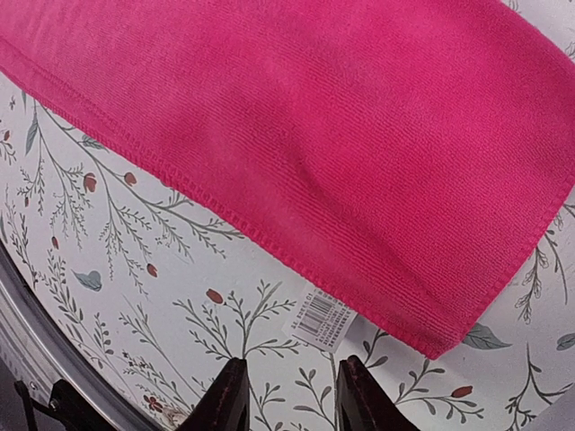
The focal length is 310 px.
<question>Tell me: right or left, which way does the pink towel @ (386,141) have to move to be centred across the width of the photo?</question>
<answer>left</answer>
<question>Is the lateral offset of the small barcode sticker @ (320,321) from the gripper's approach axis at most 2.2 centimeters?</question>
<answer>yep</answer>
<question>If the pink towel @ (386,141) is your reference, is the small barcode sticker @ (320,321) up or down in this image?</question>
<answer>down</answer>
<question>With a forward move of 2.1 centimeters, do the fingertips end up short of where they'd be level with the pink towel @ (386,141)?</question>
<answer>yep</answer>
